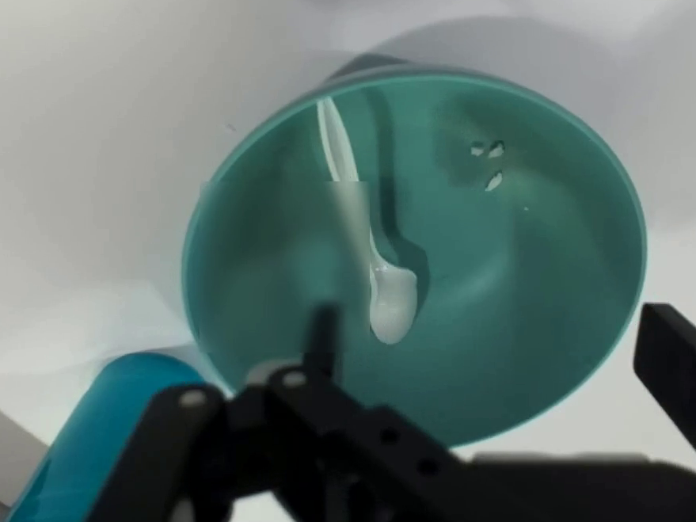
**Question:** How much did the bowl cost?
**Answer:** The photo doesn't show what the bowl cost, so I can't tell.

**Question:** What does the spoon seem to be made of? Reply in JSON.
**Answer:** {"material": "plastic"}

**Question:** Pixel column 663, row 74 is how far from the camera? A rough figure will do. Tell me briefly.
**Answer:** Along the camera's viewing axis, pixel column 663, row 74 is 0.24 meters out.

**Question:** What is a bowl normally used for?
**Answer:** Holding or serving food

